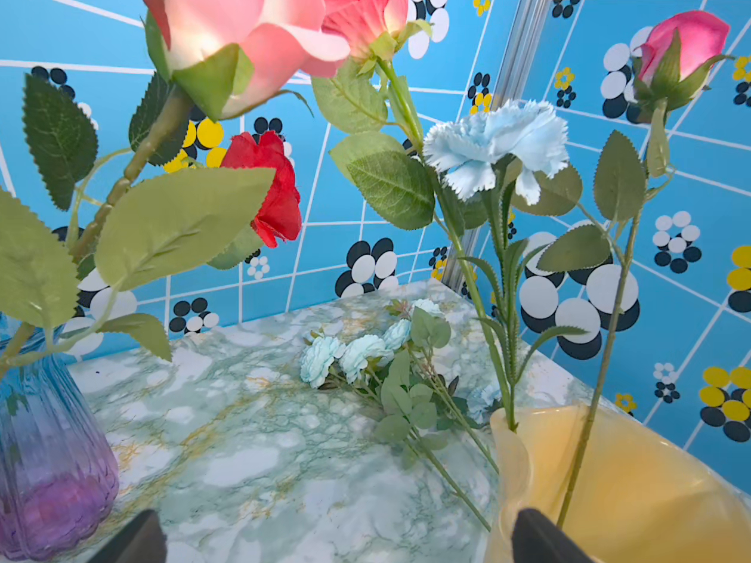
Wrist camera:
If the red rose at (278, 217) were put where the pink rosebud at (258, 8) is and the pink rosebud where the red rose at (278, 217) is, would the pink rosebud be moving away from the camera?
yes

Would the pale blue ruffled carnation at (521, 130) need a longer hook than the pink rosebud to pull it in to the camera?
yes

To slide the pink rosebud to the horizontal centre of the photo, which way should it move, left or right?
right

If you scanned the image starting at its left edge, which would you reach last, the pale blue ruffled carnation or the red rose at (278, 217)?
the pale blue ruffled carnation

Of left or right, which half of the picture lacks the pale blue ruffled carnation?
left

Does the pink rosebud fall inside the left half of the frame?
yes

